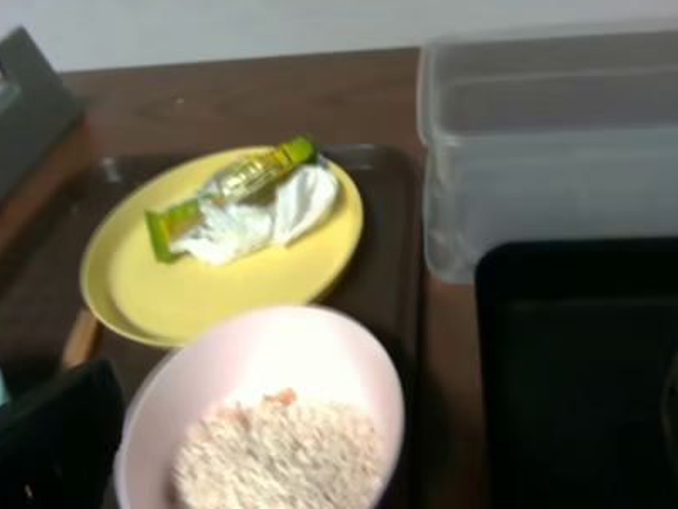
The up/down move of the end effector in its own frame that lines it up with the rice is 14.0 cm down.
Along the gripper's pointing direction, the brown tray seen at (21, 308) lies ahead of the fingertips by 22.6 cm.
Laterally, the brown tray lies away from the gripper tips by 24.1 cm to the left.
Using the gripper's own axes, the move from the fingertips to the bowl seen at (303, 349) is 4.1 cm to the left, 11.4 cm down and 15.2 cm forward.
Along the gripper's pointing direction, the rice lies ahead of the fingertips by 11.0 cm.
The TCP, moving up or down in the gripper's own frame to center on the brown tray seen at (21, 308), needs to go 14.3 cm down.
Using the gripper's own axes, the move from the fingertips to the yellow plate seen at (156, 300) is 14.5 cm to the left, 13.0 cm down and 21.9 cm forward.
